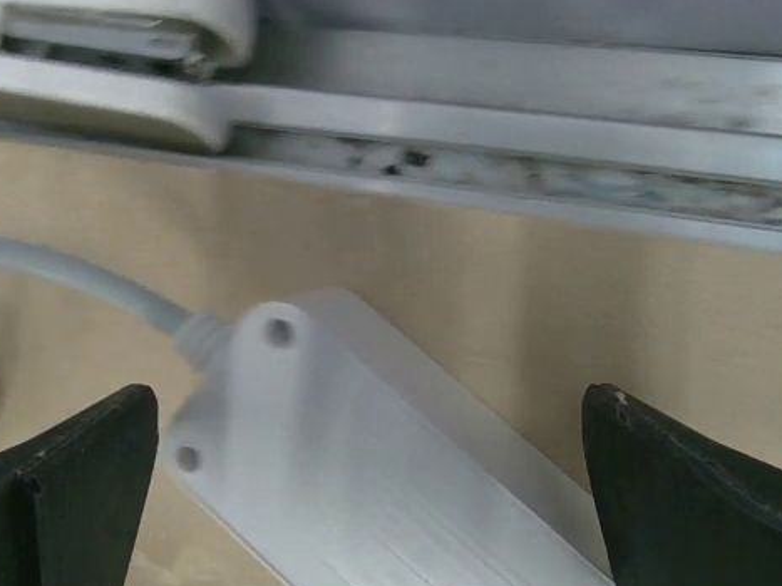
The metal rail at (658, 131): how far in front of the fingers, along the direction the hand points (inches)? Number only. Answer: 1.9
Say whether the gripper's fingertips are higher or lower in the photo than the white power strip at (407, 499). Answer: higher
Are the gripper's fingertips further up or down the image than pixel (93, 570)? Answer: up
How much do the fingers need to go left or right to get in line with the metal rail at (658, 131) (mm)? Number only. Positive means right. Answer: +63
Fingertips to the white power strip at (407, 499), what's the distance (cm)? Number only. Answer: 2.1
